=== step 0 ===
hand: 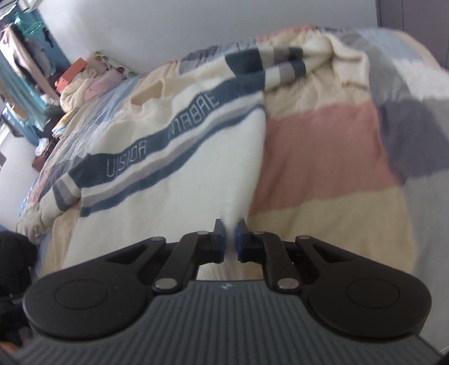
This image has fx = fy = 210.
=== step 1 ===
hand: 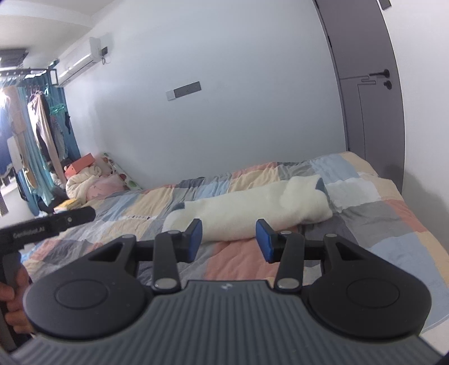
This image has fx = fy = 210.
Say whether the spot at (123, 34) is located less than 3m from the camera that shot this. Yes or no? yes
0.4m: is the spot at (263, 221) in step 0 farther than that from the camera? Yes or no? no
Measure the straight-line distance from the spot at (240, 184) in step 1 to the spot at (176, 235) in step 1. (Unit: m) Just about 0.793m.
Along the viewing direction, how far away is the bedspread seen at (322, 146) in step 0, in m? It's roughly 0.293m from the lens.
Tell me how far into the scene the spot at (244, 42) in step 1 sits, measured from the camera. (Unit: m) It's roughly 1.616m from the lens.
